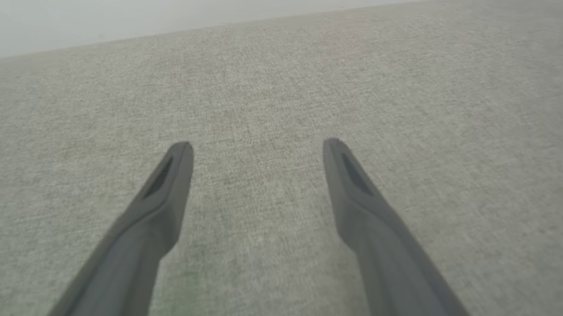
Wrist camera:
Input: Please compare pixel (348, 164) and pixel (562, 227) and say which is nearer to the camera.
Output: pixel (348, 164)
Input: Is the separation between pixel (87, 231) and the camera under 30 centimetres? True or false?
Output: true
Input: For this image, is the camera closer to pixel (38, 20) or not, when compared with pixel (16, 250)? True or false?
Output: false
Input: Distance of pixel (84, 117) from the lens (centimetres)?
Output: 18.2 centimetres
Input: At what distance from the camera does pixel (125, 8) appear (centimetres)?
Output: 42.3 centimetres
